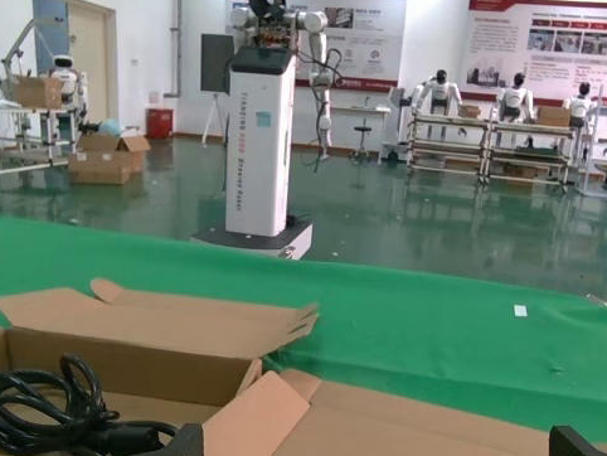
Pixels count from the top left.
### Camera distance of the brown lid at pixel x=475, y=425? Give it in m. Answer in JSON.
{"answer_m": 0.43}

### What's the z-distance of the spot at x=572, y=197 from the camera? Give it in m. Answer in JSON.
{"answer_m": 5.15}

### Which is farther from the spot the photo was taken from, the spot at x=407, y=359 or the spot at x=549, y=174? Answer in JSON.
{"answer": "spot at x=549, y=174"}

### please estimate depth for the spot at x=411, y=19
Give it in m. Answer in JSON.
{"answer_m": 6.09}

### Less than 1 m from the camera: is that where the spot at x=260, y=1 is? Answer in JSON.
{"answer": false}

